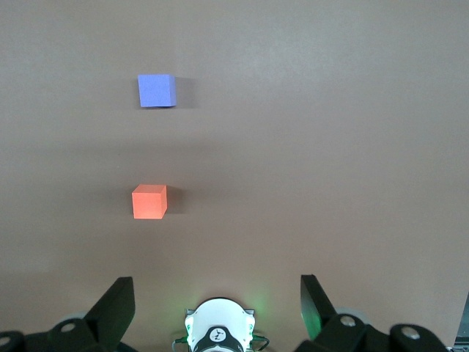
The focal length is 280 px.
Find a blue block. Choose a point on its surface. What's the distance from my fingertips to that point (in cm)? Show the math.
Where the fingertips would meet: at (217, 280), depth ~ 16.4 cm
Blue block: at (157, 88), depth ~ 54.9 cm
Forward = object depth - fingertip depth = 54.9 - 16.4 = 38.5 cm
Right of the fingertips ~ -14.3 cm
Down from the fingertips ~ -23.2 cm
Total distance = sqrt(forward**2 + right**2 + down**2) = sqrt(38.5**2 + (-14.3)**2 + (-23.2)**2) = 47.2 cm
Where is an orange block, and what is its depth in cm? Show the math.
Location: (149, 197)
Opposite edges: (133, 201), (166, 201)
Apparent size = 166 - 133 = 33 px
Actual size ~ 7.2 cm
Depth = focal length * actual size / apparent size = 280 * 7.2 / 33 = 61.1 cm
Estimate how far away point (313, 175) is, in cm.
66.6
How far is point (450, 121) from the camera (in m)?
0.633
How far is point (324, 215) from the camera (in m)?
0.694
